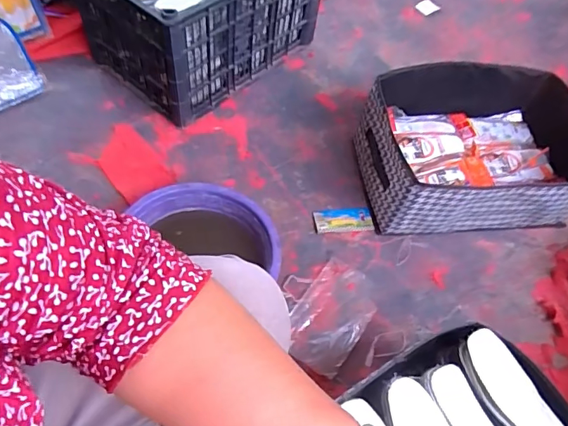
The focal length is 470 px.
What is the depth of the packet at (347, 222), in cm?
97.7
